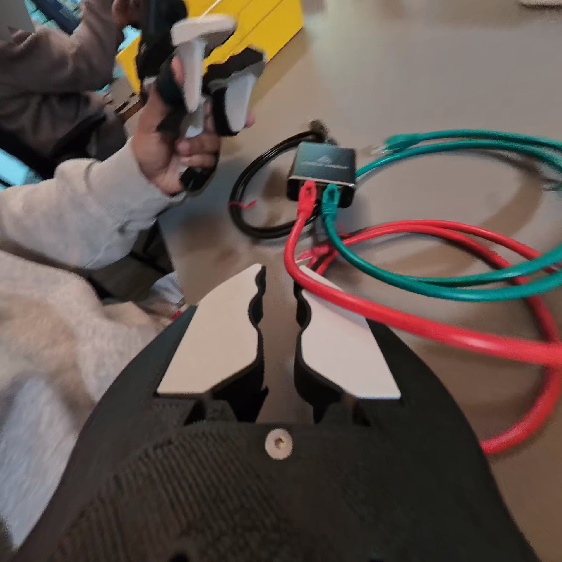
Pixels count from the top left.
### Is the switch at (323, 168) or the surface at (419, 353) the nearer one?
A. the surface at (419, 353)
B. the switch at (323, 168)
A. the surface at (419, 353)

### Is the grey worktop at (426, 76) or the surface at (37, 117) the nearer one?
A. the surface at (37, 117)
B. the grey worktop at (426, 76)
B. the grey worktop at (426, 76)

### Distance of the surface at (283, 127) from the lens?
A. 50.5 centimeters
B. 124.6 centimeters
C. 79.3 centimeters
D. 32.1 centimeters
D. 32.1 centimeters

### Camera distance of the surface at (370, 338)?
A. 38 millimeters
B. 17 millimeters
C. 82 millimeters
C. 82 millimeters

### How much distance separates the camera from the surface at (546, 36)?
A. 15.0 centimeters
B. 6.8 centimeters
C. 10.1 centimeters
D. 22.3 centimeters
D. 22.3 centimeters

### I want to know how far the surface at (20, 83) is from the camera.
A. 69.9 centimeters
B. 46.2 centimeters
A. 69.9 centimeters

